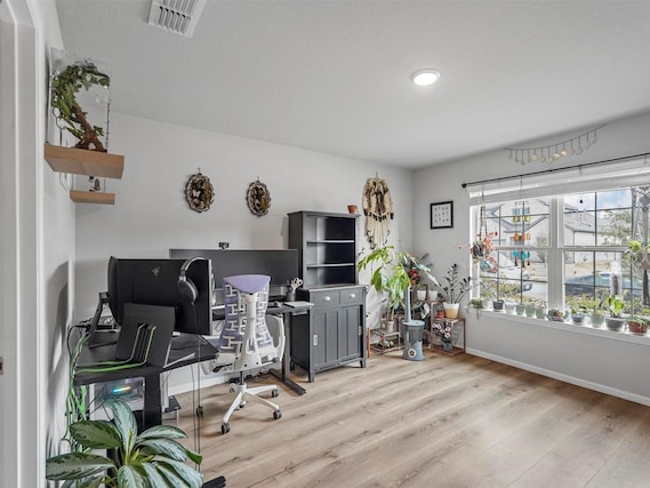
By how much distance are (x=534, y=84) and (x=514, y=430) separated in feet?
7.96

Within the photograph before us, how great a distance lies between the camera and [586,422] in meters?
2.53

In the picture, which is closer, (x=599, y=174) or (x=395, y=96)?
(x=395, y=96)

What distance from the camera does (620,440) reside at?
2.30 meters

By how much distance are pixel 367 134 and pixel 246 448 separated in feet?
9.32

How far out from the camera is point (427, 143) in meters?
3.68

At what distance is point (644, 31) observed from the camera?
1.74 m

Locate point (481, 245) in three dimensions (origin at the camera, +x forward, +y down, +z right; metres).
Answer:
(4.00, 0.01, 1.85)

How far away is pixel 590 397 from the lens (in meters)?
2.96

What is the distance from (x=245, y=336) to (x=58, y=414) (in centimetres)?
117

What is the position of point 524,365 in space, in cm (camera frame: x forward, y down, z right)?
(362, 130, 214)

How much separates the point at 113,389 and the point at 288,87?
8.24 ft

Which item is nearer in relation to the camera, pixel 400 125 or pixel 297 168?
pixel 400 125

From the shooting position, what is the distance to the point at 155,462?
1135 millimetres

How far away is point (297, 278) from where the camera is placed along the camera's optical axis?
3.58 m

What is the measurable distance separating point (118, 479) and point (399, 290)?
3395 millimetres

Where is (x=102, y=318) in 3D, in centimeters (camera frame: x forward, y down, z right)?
(268, 57, -172)

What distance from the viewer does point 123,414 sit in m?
1.26

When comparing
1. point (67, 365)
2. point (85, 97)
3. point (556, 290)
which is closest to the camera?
point (85, 97)

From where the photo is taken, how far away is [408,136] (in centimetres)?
345

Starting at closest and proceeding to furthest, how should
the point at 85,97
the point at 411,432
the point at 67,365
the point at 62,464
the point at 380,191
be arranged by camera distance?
1. the point at 62,464
2. the point at 85,97
3. the point at 67,365
4. the point at 411,432
5. the point at 380,191

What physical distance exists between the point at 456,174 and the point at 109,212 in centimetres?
383

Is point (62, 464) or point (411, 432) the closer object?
point (62, 464)
